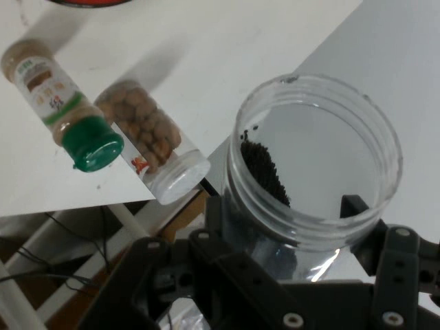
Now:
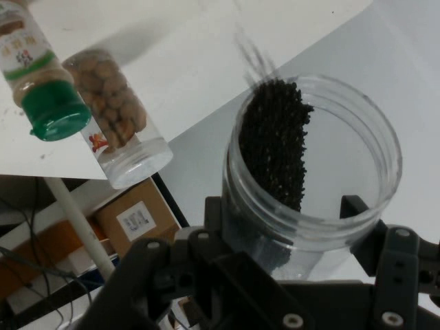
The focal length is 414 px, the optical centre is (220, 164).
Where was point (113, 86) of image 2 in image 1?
[144, 111]
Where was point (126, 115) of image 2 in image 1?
[160, 134]
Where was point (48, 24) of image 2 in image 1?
[75, 67]
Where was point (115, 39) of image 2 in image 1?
[138, 67]
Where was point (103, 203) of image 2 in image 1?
[166, 221]
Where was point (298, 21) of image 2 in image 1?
[315, 9]
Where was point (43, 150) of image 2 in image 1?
[97, 181]
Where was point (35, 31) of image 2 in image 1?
[62, 77]
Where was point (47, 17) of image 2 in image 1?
[73, 62]
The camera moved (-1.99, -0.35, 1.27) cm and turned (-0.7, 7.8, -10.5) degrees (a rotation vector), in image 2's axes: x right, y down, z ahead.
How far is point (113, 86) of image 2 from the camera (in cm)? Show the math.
Match in image 1: (144, 111)
Lens distortion: small
Corrected for the turn = (144, 111) rotated by (0.7, -7.8, 10.5) degrees = (96, 85)
Disparity in x = 96 - 113 = -17 px
Pixels from centre = 96 - 220 = -124 px
Depth = (focal length · move right - pixels from centre · move ahead) / disparity = (414 · (-1.99) - (-124) · 1.27) / (-17) = (-823.86 - (-157.48)) / (-17) = -666.38 / (-17) = 39.2 cm
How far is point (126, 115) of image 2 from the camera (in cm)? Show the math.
Match in image 1: (160, 134)
Lens distortion: small
Corrected for the turn = (160, 134) rotated by (0.7, -7.8, 10.5) degrees = (108, 112)
Disparity in x = 108 - 126 = -18 px
Pixels from centre = 108 - 220 = -112 px
Depth = (focal length · move right - pixels from centre · move ahead) / disparity = (414 · (-1.99) - (-112) · 1.27) / (-18) = (-823.86 - (-142.24)) / (-18) = -681.62 / (-18) = 37.9 cm
